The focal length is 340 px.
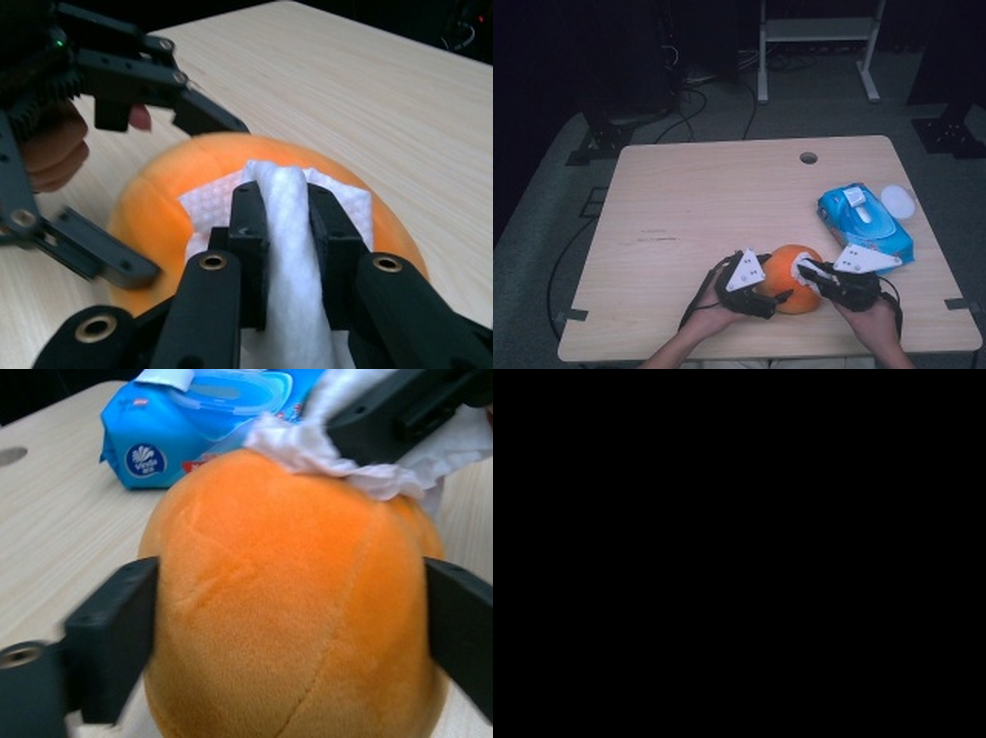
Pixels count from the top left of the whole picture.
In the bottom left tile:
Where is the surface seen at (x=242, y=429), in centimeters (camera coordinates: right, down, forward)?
(-0.3, -9.5, 25.5)

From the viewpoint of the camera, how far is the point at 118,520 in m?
0.28

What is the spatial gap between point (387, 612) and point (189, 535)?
51mm

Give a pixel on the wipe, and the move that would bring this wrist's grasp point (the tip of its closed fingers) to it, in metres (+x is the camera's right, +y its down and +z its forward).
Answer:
(316,451), offset (0.007, -0.037, -0.017)

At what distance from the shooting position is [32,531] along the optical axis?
277 millimetres

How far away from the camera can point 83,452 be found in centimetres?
37.3

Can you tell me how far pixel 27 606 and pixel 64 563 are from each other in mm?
39

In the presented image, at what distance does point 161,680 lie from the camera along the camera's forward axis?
7.9 cm

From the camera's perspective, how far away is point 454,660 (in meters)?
0.07

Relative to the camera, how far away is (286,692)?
6.8 centimetres

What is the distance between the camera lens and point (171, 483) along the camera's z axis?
0.29 meters

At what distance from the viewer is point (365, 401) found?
0.09 metres

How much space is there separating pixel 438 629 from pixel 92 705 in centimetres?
7.8

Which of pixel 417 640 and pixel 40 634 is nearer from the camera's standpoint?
pixel 417 640

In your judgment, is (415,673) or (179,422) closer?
(415,673)

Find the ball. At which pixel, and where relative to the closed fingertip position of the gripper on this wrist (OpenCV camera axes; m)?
(286, 600), offset (-0.005, 0.003, -0.040)

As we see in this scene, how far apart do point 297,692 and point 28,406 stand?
6.962 feet

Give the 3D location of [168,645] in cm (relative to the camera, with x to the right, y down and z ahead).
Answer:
(-1.8, 2.1, 7.8)
